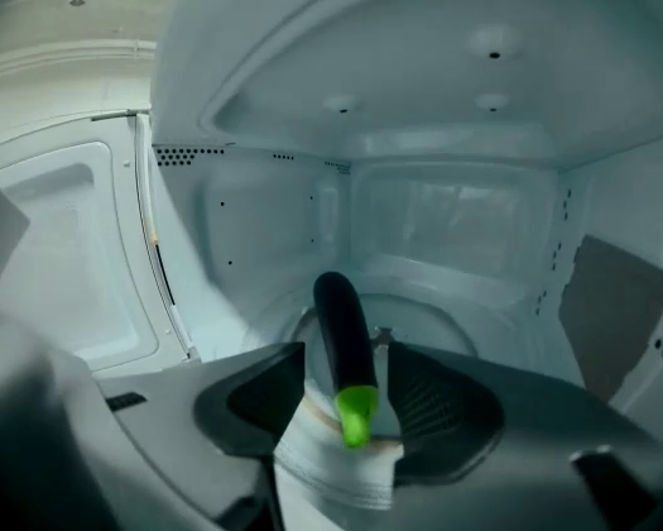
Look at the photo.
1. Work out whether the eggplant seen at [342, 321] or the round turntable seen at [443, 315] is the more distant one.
round turntable
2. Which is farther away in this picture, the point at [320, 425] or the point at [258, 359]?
point at [320, 425]
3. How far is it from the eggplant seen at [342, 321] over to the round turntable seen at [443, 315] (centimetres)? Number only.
13.1
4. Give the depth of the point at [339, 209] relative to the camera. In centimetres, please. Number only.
29.2
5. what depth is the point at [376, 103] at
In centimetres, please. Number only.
11.2
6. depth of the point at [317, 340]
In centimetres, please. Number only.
16.3
